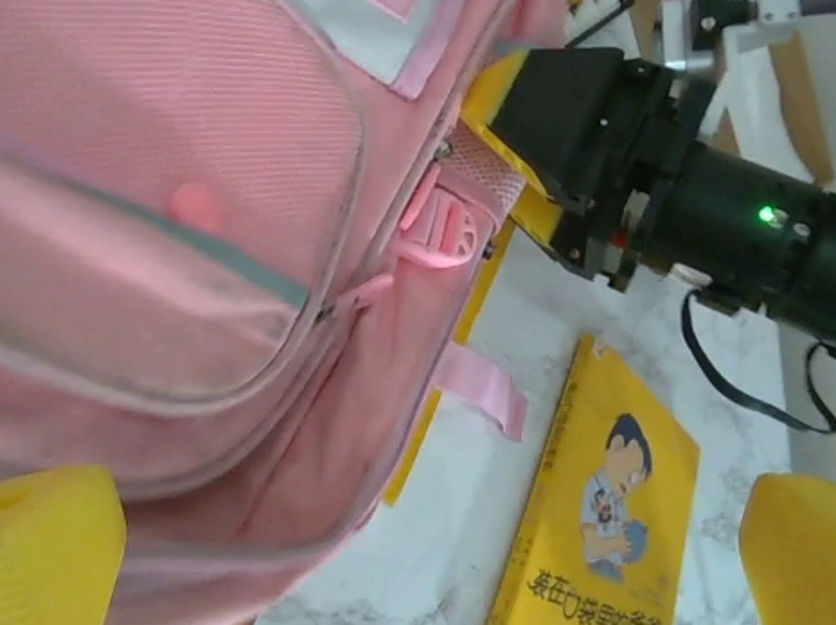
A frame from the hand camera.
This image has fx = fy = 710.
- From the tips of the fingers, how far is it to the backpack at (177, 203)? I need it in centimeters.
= 13.9
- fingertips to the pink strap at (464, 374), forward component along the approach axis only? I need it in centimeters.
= 22.5
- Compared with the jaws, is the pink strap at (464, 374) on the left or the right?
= right
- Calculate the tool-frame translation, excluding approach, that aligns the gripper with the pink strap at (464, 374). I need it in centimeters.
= 1.6 right and 14.6 down
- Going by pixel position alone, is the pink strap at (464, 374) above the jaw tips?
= yes
